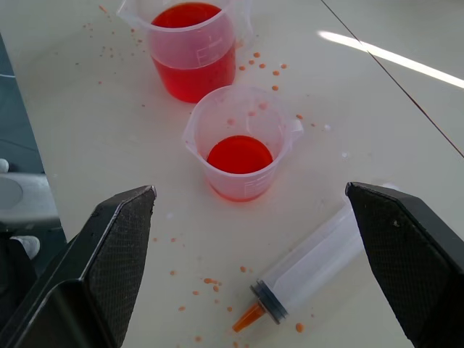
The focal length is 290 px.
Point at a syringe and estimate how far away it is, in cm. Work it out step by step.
Position in the image: (330, 248)
Edges: (284, 258), (314, 293)
Apparent size = √((314 − 284)² + (293 − 258)²) = 46 px
Actual size ≈ 3.7 cm
Depth = focal length × actual size / apparent size = 290 × 3.7 / 46 = 23.3 cm
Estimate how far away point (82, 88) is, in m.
0.342
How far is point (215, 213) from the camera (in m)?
0.275
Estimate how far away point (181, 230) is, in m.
0.271
